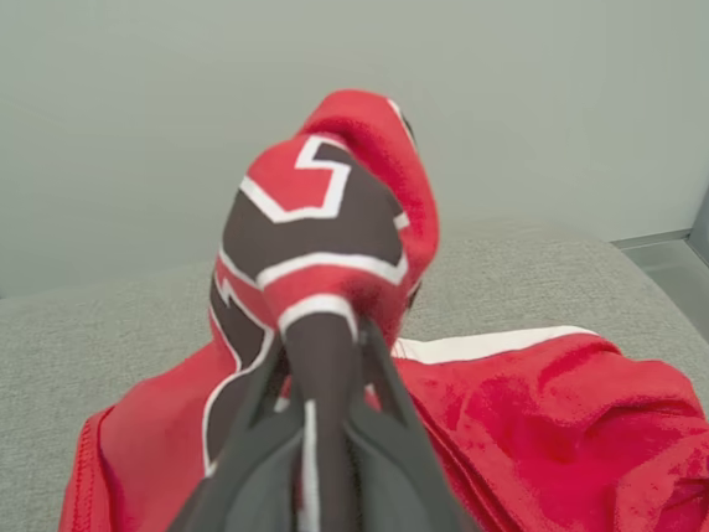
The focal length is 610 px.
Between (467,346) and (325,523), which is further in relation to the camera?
(467,346)

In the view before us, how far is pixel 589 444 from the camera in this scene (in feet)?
0.86

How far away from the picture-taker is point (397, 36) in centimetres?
60.6

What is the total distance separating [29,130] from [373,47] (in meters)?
0.35

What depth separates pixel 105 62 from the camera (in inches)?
22.38

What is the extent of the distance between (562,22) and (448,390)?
486mm

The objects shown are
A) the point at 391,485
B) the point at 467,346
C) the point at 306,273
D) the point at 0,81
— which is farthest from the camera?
the point at 0,81

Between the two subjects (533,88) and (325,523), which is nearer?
(325,523)

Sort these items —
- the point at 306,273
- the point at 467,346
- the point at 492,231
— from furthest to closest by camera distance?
the point at 492,231 > the point at 467,346 > the point at 306,273

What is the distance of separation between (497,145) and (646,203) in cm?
23.0

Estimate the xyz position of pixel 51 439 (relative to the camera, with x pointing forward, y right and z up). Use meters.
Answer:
(0.307, -0.159, -0.092)

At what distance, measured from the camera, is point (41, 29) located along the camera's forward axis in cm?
53.8

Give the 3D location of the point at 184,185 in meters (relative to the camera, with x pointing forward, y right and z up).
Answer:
(0.668, -0.187, 0.088)

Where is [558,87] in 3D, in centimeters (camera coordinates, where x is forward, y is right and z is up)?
(67.3, 21.6, 18.8)

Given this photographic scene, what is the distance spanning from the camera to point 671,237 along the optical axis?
2.756 ft

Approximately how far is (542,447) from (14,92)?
56.4cm

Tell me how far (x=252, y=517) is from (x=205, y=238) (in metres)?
0.67

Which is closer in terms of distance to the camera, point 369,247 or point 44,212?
point 369,247

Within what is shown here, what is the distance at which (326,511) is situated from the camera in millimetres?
74

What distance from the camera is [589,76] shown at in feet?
2.20

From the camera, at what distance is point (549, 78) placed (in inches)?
26.13

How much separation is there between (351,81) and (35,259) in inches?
16.61

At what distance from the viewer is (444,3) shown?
59.4 centimetres
